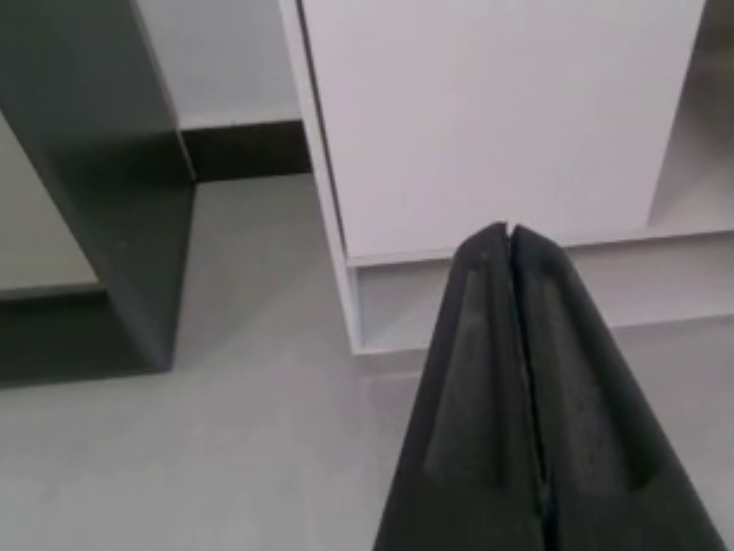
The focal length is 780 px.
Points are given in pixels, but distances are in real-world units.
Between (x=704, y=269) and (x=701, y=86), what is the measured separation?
17.2 centimetres

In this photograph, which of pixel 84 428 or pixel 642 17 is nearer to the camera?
pixel 642 17

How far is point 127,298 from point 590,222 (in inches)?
14.57

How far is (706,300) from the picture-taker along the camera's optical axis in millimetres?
691

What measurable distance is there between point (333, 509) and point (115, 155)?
33.5cm

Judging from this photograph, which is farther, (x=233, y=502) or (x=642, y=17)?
(x=233, y=502)

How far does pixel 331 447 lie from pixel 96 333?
0.237m

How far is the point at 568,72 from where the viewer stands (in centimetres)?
48.3

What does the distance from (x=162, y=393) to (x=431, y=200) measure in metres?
0.317

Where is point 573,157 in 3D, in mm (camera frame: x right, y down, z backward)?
(146, -83, -537)

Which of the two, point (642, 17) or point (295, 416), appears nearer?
point (642, 17)

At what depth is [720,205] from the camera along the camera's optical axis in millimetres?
607

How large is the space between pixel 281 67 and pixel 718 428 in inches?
21.10

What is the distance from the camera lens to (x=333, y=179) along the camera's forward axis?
543mm

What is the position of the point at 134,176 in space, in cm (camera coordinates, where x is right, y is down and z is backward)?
(-19.8, -8.5, -69.1)

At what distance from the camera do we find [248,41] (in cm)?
77.0

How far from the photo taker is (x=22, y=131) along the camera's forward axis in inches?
19.93

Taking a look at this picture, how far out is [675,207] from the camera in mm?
611

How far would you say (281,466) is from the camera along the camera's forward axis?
655 mm

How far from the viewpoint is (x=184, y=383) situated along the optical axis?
0.718m

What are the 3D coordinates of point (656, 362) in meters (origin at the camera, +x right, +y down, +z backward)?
(0.264, 0.079, -0.685)
